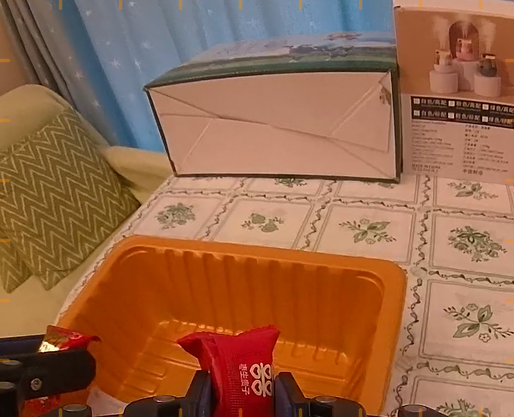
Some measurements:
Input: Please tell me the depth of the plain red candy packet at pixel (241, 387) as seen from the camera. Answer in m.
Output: 0.129m.
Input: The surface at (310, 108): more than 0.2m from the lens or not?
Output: Yep.
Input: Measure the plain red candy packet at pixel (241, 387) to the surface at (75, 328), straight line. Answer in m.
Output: 0.171m.
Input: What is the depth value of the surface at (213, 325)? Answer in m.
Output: 0.301m.
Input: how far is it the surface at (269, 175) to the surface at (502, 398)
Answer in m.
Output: 0.333m.
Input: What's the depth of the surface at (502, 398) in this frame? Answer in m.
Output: 0.204m.
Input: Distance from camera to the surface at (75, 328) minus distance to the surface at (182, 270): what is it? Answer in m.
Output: -0.041m.
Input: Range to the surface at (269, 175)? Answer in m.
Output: 0.463m.
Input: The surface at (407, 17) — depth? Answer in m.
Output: 0.332m.
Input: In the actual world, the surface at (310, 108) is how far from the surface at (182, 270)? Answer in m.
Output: 0.212m.
